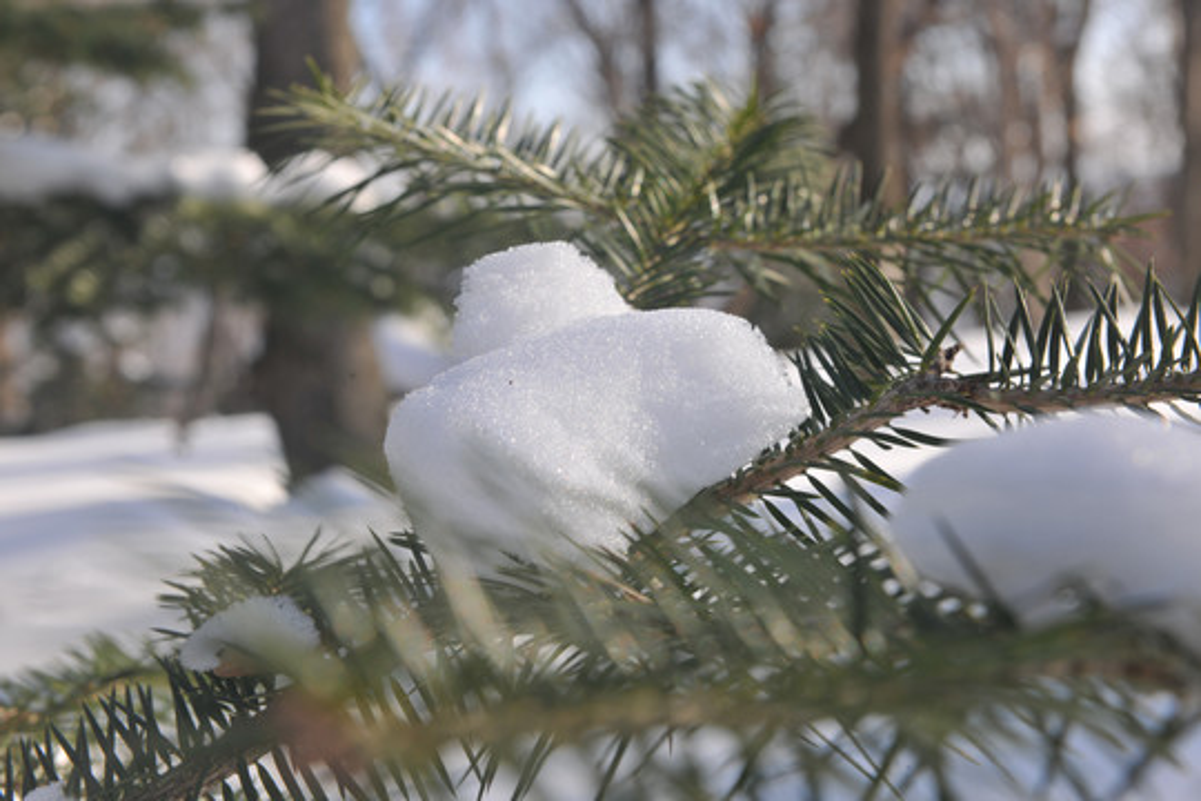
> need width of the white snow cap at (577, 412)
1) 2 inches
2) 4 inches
2) 4 inches
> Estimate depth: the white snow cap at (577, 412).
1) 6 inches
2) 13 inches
2) 13 inches
